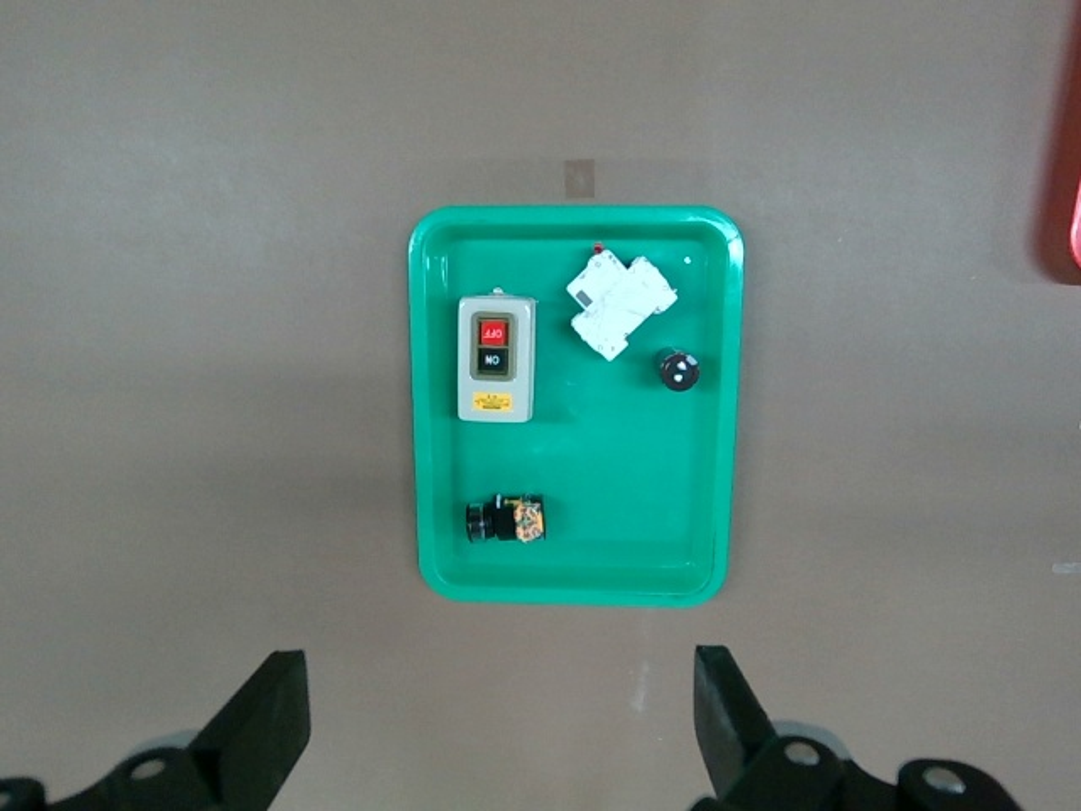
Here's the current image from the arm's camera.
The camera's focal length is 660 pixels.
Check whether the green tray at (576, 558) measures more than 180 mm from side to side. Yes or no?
yes
